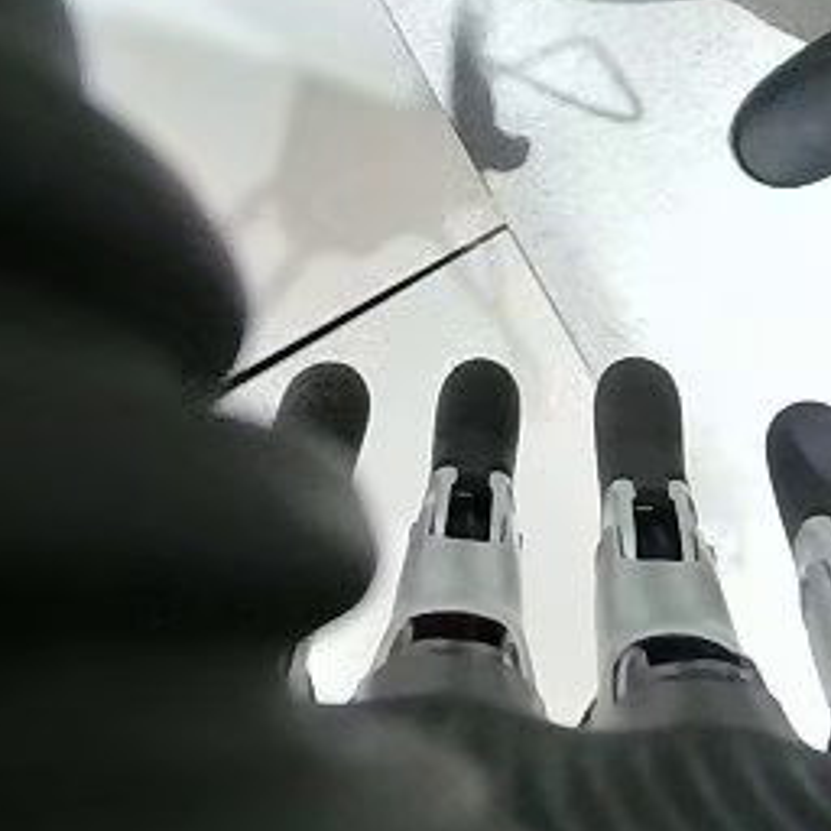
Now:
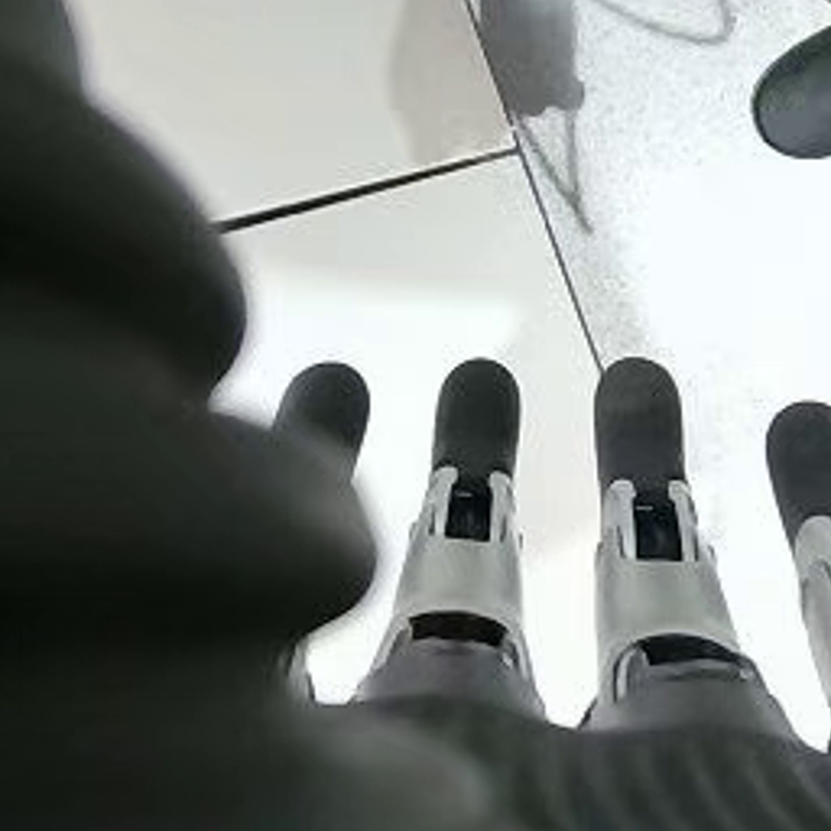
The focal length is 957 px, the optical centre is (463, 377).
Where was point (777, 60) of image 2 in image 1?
[747, 95]
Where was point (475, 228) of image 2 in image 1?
[476, 310]
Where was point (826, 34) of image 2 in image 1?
[791, 63]
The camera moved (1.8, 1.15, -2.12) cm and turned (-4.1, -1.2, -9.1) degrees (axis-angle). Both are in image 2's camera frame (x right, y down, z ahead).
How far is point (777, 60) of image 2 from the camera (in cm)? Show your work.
Same point in image 1: (747, 95)
Lens distortion: small
Corrected for the turn = (747, 95) rotated by (4.1, 1.2, 9.1) degrees = (823, 69)
Shift in x = 823 − 777 = 46 px
Pixels from centre = 823 − 463 = 360 px
Depth = (focal length × move right − pixels from centre × move ahead) ÷ shift = (957 × 1.8 − 360 × (-2.12)) ÷ 46 = (1722.6 − (-763.2)) ÷ 46 = 2485.8 ÷ 46 = 54.0 cm
